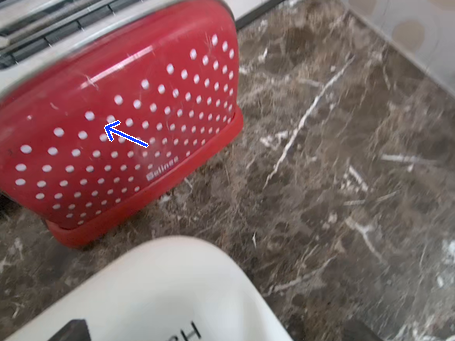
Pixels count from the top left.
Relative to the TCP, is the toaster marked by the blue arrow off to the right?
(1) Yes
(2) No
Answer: 2
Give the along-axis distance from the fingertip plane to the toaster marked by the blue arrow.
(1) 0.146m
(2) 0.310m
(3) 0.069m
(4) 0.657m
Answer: 1
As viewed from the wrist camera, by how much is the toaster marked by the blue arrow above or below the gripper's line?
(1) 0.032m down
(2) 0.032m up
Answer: 2
